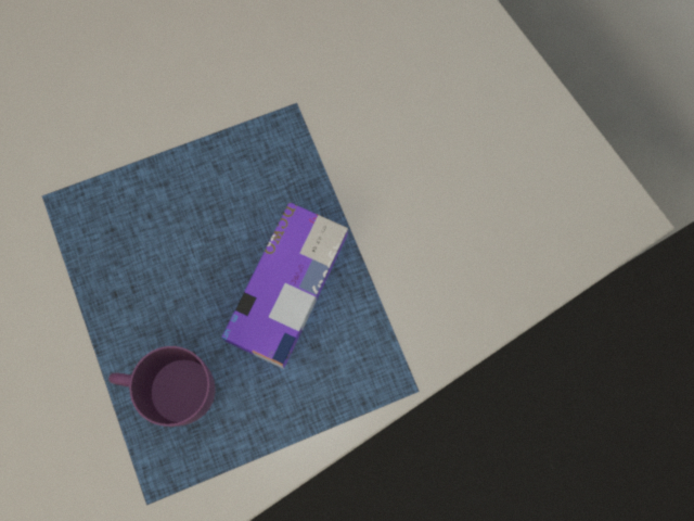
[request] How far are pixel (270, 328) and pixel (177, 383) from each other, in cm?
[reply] 11.0 cm
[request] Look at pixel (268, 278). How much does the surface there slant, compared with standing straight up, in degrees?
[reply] 90°
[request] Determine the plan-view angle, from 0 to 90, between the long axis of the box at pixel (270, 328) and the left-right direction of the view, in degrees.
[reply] 65°
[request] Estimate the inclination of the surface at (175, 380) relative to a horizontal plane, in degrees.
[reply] 0°
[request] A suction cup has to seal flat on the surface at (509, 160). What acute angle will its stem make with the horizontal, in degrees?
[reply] 90°
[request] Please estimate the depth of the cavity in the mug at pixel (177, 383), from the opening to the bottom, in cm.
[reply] 6.9 cm
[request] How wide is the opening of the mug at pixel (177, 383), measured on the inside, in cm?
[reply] 6.9 cm
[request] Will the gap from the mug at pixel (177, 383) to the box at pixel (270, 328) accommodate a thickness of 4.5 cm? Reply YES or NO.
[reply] NO
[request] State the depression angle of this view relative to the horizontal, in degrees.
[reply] 77°
